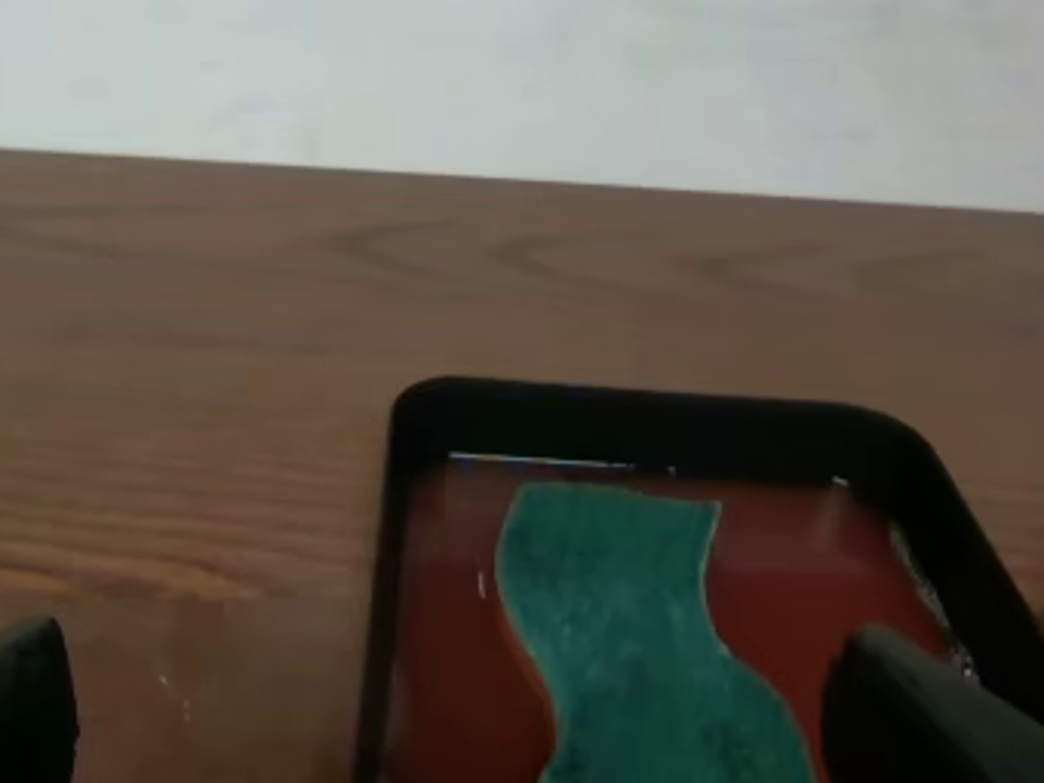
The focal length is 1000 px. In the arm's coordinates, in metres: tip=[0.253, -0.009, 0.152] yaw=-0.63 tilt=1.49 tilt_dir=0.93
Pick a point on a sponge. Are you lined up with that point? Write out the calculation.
Sponge: pixel (646, 670)
Where the gripper would land if lowered vertically: below the image
Error right in the image ≈ 0.064 m
Error up in the image ≈ 0.117 m
Image right, in the arm's axes = (cos(yaw), sin(yaw)) = (cos(-0.63), sin(-0.63)) = (0.808, -0.589)
Image up, in the arm's axes = (-sin(yaw), cos(yaw)) = (0.589, 0.808)
Move = error right × image right + error up × image up = 0.064 × (0.808, -0.589) + 0.117 × (0.589, 0.808) = (0.121, 0.057) m
New position = tip + move = (0.253, -0.009) + (0.121, 0.057) = (0.374, 0.048) m
Length of the move = √(0.121² + 0.057²) = 0.134 m
Lined up (within 0.02 m)? 0.134 ≥ 0.02, so no
